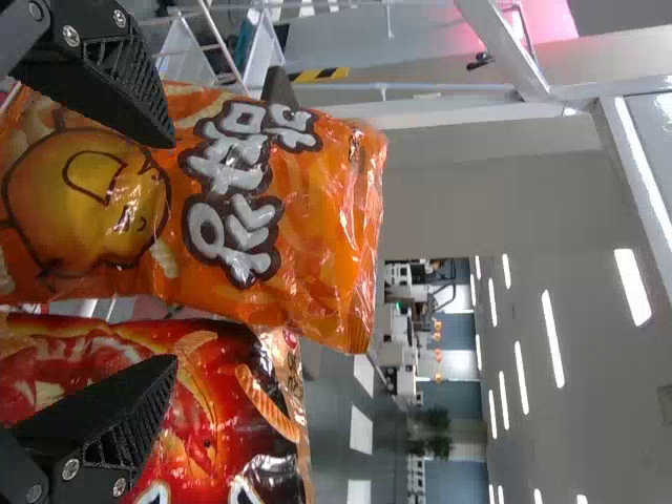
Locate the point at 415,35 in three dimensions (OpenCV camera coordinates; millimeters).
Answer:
(359, -1037, 1983)

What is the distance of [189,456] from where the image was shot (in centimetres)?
16.3

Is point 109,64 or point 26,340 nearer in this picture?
point 109,64

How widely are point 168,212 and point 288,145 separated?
2.84 inches

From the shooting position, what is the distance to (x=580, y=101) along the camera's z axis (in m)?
0.277

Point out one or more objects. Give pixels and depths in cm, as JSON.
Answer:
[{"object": "orange bag", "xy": [226, 198], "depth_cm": 20.3}, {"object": "red bag", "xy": [209, 403], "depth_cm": 17.9}]

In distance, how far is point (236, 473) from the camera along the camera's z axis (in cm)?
17.7

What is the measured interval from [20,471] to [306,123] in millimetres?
200

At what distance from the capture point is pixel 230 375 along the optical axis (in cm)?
19.3

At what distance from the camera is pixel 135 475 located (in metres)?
0.120

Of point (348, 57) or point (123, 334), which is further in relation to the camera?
point (348, 57)

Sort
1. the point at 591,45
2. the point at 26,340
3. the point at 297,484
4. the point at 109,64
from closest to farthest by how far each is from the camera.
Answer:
the point at 109,64 < the point at 26,340 < the point at 297,484 < the point at 591,45

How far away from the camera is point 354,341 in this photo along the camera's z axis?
22.1 centimetres

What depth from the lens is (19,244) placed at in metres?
0.187

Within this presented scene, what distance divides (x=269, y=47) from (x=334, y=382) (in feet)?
12.706

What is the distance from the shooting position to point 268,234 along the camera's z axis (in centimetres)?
20.7

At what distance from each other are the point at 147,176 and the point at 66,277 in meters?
0.060

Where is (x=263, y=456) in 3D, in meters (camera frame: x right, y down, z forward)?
(-0.036, 0.096, 0.191)
